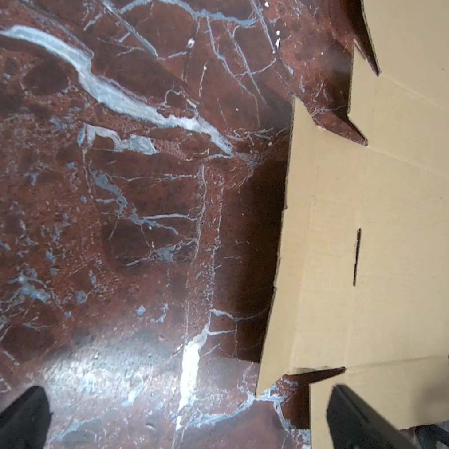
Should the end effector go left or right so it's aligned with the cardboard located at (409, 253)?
Right.
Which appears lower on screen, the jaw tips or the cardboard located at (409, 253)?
The jaw tips.
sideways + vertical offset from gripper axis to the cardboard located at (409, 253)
Right: 180 millimeters and down: 35 millimeters.
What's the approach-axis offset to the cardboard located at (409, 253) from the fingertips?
146 millimeters.
